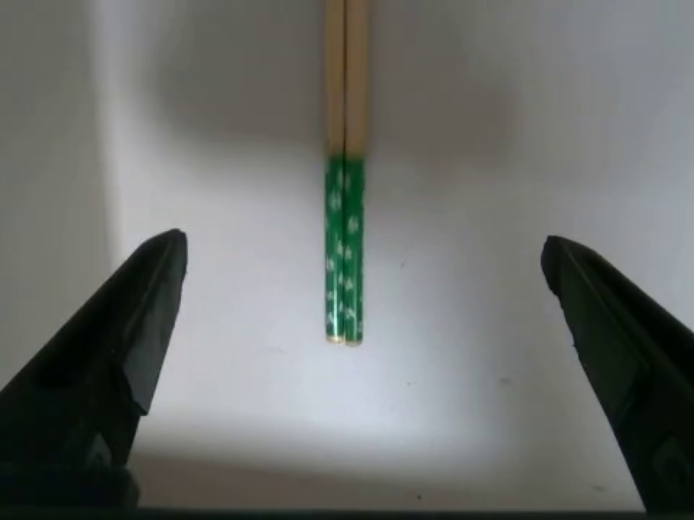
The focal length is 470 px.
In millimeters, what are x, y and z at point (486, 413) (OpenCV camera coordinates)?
(61, 67, 207)

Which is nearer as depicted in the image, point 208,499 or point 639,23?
point 639,23

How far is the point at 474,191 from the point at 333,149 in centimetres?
5.5

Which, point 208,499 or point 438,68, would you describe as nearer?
point 438,68

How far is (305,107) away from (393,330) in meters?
0.10

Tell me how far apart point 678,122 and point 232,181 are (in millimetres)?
162

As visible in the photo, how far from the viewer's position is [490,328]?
195 millimetres

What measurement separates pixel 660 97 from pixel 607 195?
0.04 m

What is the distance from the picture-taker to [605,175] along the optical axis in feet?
0.57

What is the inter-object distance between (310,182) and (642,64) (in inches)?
4.81

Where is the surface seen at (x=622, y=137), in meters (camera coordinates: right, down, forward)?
(0.099, -0.044, 0.171)

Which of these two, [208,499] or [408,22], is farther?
[208,499]

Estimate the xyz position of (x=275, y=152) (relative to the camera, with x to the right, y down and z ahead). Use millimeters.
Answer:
(-27, -40, 175)

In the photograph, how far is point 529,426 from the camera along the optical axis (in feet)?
0.69

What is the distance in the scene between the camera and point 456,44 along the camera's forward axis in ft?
0.53

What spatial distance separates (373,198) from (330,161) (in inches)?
0.89

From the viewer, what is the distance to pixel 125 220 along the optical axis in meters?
0.18

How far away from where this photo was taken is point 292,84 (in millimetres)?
166

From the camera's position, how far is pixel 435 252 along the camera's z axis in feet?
0.61

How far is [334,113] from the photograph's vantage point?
6.57 inches

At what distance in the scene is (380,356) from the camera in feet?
0.66
